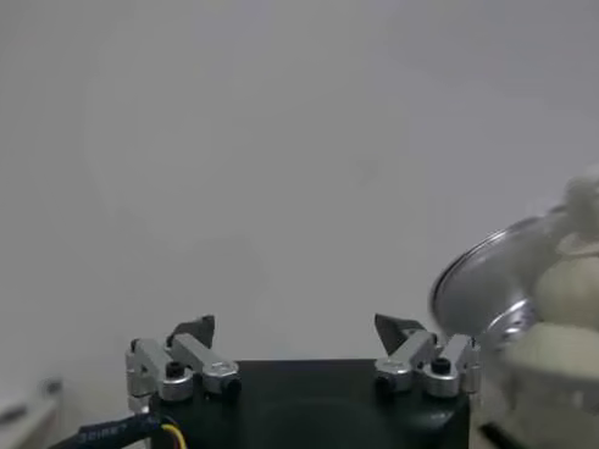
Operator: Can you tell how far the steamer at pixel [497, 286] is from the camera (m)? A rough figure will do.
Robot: 0.37 meters, roughly.
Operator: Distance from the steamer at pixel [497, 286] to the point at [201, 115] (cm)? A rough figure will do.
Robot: approx 42 centimeters
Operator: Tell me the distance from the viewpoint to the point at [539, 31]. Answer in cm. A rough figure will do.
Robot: The camera is 58 centimeters from the point at [539, 31].
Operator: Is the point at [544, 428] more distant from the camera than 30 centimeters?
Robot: no
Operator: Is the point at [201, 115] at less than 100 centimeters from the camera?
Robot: yes
